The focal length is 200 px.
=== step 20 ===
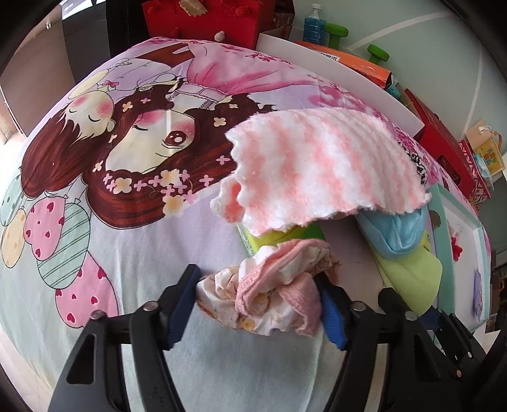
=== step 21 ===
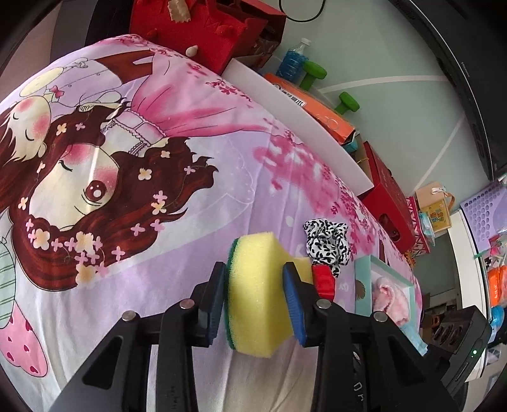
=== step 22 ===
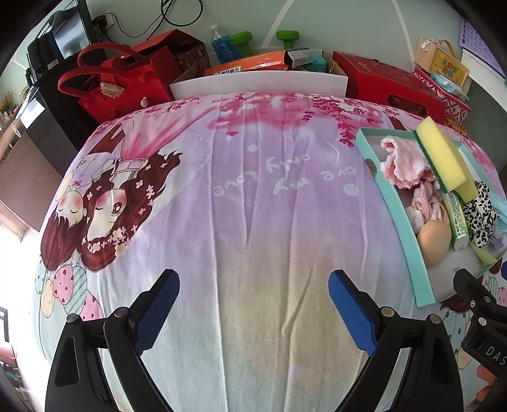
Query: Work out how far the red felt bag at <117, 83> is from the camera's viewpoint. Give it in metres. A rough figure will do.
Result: Approximately 0.30 m.
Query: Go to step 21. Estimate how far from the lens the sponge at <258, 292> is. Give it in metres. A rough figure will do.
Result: The depth is 0.10 m.
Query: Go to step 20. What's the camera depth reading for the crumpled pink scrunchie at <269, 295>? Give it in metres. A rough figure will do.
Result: Looks like 0.09 m.
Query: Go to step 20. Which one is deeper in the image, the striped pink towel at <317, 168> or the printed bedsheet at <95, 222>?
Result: It's the printed bedsheet.
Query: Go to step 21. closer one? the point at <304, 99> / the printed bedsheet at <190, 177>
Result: Looks like the printed bedsheet at <190, 177>.
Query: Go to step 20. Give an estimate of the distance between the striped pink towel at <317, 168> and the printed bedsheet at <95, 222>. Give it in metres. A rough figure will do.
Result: They're about 0.15 m apart.
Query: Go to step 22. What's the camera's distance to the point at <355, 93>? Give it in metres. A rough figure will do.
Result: Roughly 0.36 m.
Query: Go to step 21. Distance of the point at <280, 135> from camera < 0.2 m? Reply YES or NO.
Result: NO
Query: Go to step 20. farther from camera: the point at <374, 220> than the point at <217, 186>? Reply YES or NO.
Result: NO
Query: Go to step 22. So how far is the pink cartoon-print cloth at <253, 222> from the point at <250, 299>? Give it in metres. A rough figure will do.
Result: Roughly 0.07 m in a straight line.
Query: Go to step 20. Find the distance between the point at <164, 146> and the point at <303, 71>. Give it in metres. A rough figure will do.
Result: 0.28 m or so.
